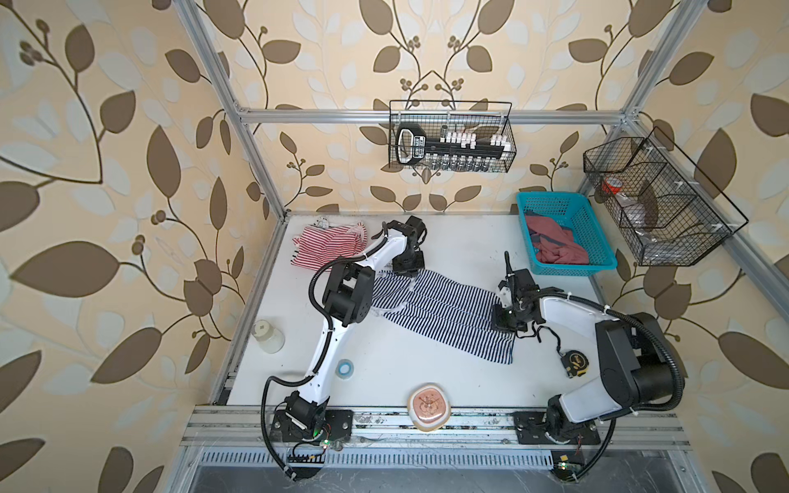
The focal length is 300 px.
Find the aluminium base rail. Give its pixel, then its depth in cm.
(473, 439), 74.6 cm
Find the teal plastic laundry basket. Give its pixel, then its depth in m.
(566, 236), 1.133 m
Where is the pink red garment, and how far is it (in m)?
(548, 251), 1.058 m
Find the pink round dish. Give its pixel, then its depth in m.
(429, 407), 0.761 m
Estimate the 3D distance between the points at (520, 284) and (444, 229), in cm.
52.3
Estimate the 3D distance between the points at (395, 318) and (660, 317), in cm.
73.9
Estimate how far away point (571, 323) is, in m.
0.58
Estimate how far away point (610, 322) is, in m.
0.49
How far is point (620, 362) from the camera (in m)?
0.46
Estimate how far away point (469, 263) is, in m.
1.08
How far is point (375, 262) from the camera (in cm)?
67.1
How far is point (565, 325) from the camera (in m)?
0.60
